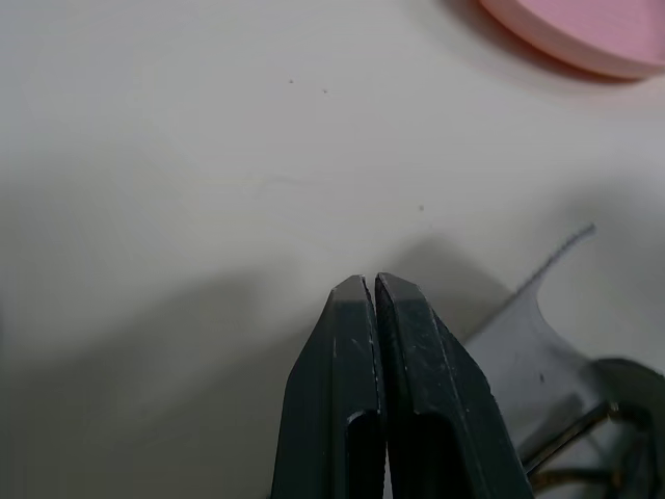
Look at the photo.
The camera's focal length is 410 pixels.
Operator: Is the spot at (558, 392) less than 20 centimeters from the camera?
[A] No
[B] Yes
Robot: B
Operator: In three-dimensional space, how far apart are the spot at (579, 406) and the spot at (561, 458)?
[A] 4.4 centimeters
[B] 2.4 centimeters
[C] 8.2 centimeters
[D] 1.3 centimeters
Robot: B
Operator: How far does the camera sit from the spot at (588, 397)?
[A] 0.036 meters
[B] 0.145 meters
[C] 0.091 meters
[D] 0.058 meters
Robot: B
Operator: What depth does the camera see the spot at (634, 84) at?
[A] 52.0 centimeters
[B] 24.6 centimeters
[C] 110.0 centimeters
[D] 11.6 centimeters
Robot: B
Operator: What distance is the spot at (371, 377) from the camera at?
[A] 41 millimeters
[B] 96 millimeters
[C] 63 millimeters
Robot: C
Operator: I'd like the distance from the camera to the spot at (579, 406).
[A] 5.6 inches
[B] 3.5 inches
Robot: A
